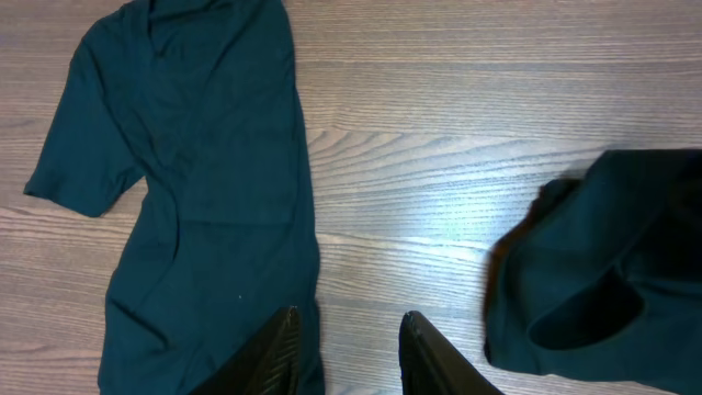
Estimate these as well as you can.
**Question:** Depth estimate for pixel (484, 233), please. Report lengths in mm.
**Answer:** 389 mm

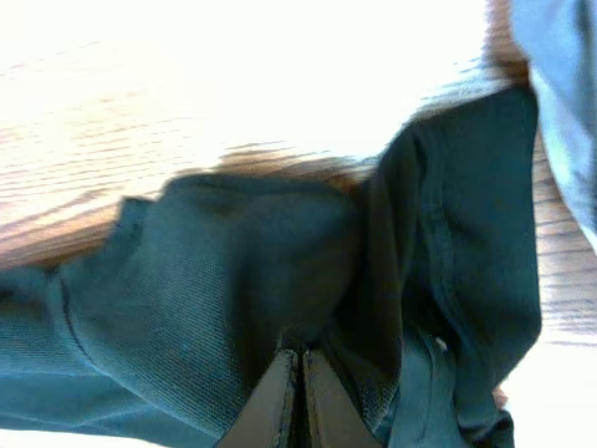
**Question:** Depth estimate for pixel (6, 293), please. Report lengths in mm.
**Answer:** 324 mm

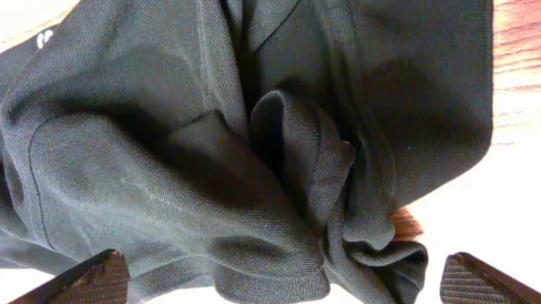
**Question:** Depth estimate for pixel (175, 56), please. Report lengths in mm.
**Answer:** 169 mm

